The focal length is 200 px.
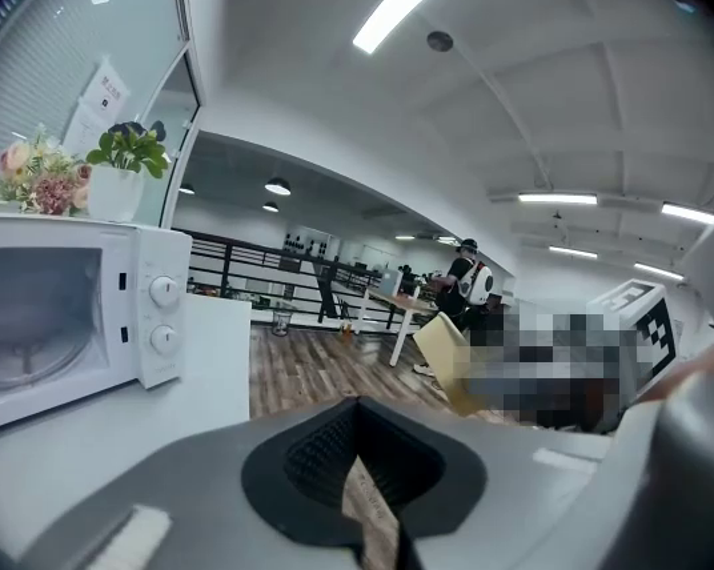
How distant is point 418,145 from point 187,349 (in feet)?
12.44

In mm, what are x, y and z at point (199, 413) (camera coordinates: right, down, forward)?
(-240, 190, 221)

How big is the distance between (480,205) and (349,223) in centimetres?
287.3

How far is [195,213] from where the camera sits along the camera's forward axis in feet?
10.02

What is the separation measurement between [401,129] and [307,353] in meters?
3.46

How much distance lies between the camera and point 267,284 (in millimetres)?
2918

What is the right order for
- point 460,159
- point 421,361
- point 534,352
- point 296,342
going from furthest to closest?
1. point 460,159
2. point 421,361
3. point 296,342
4. point 534,352

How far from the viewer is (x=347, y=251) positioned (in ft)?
13.82

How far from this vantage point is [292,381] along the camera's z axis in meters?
1.49

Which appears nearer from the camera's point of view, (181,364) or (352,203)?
(181,364)

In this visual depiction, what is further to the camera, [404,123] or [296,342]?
[404,123]

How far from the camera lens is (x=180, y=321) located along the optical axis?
0.836 feet

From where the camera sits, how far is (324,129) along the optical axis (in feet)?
7.32

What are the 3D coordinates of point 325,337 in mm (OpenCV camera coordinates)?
(-411, 686, 2544)

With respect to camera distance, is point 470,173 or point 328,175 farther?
point 470,173

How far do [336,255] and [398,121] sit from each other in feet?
8.85

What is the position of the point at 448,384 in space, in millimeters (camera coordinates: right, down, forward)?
(89, 96, 172)

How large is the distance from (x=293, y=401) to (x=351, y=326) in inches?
65.65

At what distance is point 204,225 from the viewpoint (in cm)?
318.3

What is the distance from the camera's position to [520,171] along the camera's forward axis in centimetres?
284.1

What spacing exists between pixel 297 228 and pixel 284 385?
3170 millimetres

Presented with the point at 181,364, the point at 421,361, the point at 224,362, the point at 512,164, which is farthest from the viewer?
the point at 512,164

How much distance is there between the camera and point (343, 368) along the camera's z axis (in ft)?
6.27
